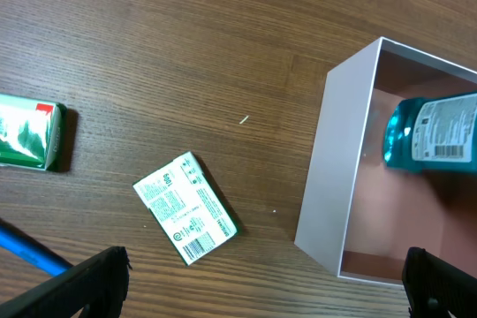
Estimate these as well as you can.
Q: If the box @ [377, 211] were pushed to the green packet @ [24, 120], would it move closer to the viewer or farther from the viewer?
A: closer
Q: In the picture, is the box @ [377, 211] further left or further right than the green packet?
A: right
Q: Tell me whether the green packet is left or right of the bottle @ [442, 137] in the image.
A: left
Q: In the photo, compared with the green packet, is the box @ [377, 211] down or up?
A: down
Q: Would a 0.24 meters forward shift leave the gripper's fingertips short of the bottle?
A: nope
Q: Does the bottle need to move down or up in the image so that it reaches the box @ [377, 211]?
A: down
